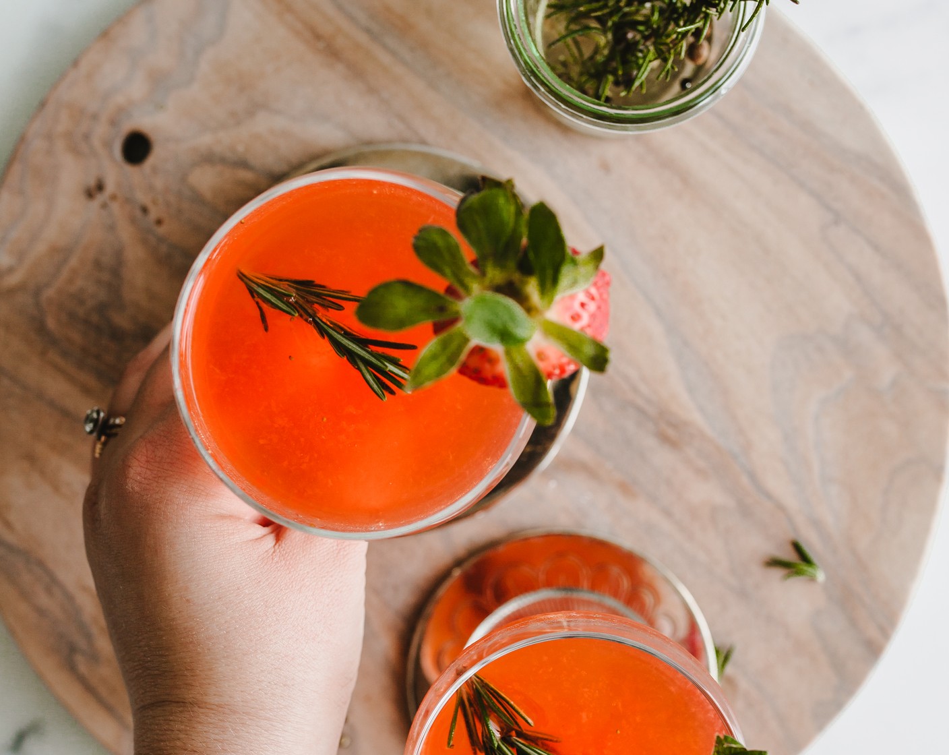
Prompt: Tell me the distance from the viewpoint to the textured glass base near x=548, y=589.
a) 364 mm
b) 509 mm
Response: a) 364 mm

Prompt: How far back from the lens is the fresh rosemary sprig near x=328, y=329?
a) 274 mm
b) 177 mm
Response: a) 274 mm

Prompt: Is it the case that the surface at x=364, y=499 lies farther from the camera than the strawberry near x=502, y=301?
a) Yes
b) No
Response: a) Yes

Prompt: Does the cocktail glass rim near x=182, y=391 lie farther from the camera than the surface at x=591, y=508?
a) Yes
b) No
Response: b) No

